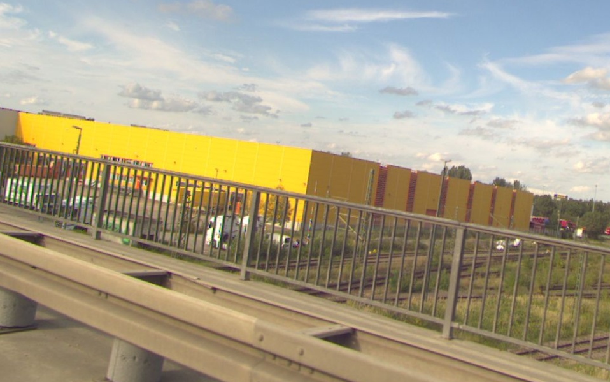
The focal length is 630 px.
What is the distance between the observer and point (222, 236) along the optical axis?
7210 millimetres

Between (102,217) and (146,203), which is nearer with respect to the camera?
(146,203)

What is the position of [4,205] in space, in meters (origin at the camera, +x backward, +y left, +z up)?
(-9.95, 4.20, -0.19)

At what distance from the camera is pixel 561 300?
59.4 metres

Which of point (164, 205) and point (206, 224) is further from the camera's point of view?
point (164, 205)

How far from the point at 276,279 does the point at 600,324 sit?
30267 millimetres

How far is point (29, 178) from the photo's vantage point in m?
9.62

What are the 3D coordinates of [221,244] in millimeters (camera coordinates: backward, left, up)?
(-7192, 872, -558)

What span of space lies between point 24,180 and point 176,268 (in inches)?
1550

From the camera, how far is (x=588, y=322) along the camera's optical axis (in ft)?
181

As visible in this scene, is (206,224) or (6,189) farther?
(6,189)

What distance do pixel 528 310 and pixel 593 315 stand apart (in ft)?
34.2

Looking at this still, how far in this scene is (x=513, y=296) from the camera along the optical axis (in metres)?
56.6

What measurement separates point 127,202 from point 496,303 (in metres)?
50.8

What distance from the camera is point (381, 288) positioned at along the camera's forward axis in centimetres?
5926

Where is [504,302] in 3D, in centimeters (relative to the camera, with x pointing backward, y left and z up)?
(-5477, -1799, -972)

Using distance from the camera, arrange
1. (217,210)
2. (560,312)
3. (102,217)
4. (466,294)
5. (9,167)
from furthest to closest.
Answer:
(466,294)
(560,312)
(9,167)
(102,217)
(217,210)

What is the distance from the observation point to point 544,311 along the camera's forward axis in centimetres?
5256

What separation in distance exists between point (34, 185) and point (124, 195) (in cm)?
181

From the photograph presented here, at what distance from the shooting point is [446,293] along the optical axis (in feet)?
206

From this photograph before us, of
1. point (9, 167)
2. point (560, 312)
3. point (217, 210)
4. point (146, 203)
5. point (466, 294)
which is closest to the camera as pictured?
point (217, 210)

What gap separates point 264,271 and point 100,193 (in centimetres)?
4985

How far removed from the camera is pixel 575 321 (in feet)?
170
